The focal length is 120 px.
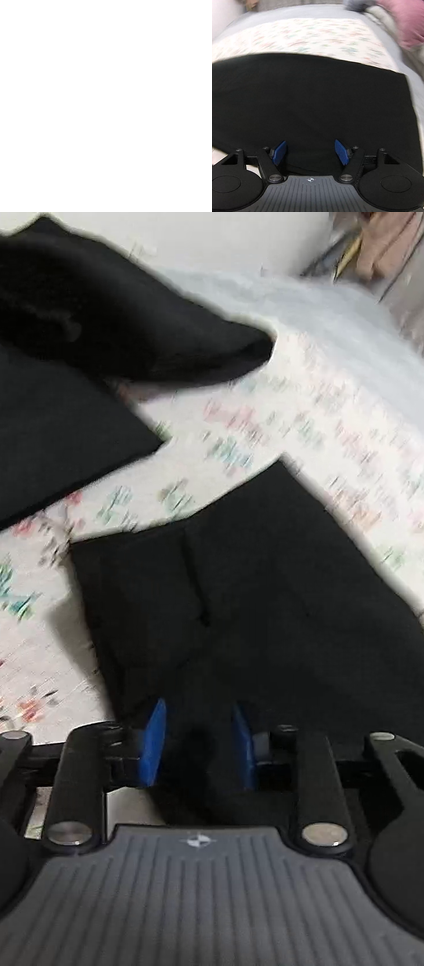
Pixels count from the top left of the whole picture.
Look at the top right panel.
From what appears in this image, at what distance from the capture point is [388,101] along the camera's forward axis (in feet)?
0.567

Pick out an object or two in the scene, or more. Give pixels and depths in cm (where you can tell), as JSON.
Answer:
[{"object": "pink pillow", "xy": [412, 24]}, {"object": "floral sheet", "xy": [303, 35], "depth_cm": 30.1}, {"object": "pants", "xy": [295, 101], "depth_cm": 18.2}]

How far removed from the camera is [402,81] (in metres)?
0.195

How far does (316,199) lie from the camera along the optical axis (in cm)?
4.0

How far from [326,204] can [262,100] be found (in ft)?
0.604

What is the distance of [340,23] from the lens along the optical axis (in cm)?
37.5

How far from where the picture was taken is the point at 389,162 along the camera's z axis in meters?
0.074

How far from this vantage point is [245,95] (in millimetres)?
196

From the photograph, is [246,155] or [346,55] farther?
[346,55]

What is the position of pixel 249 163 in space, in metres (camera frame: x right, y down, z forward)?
(-0.052, 0.043, 0.075)

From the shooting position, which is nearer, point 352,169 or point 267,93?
point 352,169

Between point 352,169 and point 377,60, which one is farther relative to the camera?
point 377,60

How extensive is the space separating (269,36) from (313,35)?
0.150 metres

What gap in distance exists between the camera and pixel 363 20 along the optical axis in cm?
42.0

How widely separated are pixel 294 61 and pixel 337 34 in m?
0.170

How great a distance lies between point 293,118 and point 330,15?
54.8 cm

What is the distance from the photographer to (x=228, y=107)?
18.6 cm

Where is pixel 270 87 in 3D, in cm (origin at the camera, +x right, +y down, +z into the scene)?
(-8.1, -3.2, 19.9)
